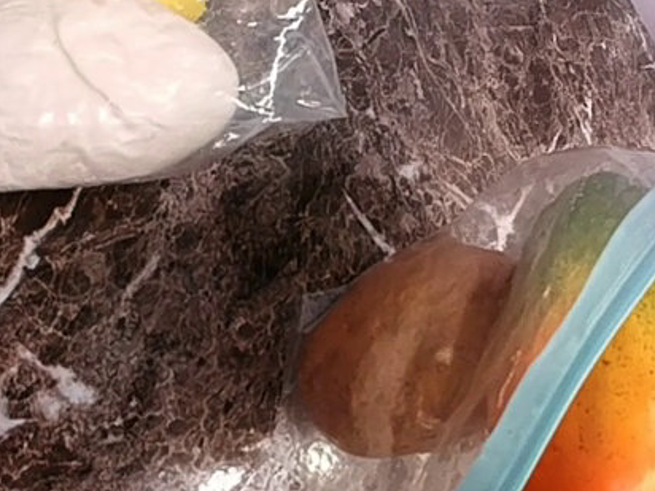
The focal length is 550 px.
> So how far away from us is the spot at (595, 479) in this picture?
(A) 9 cm
(B) 44 cm
(C) 4 cm
(D) 20 cm
A
> Tell me how far into the scene the spot at (193, 339) sits, measured from the camera.
(A) 28 cm
(B) 6 cm
(C) 10 cm
(D) 17 cm
D
> From the camera, how far is the spot at (42, 317)?
(A) 14 cm
(B) 8 cm
A
